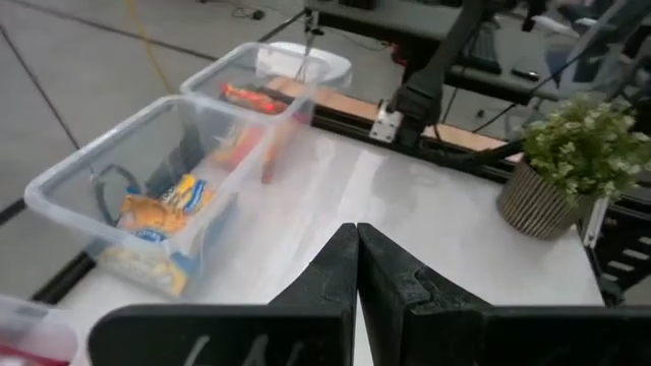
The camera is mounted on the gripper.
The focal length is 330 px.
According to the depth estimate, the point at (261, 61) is 27.3 inches from the camera.
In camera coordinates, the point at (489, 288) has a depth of 19.7 inches.
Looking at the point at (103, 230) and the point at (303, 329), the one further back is the point at (103, 230).
